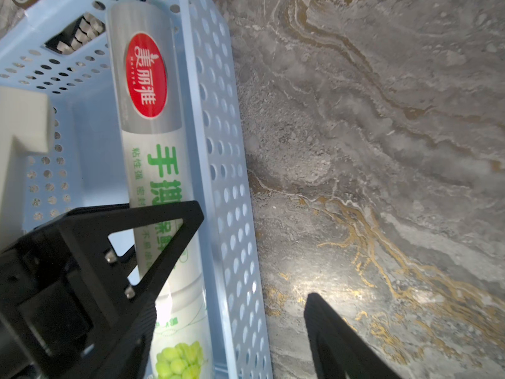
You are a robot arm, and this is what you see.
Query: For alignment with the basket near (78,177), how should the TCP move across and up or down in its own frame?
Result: left 8.2 in, down 1.1 in
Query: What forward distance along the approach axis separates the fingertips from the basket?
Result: 7.6 in
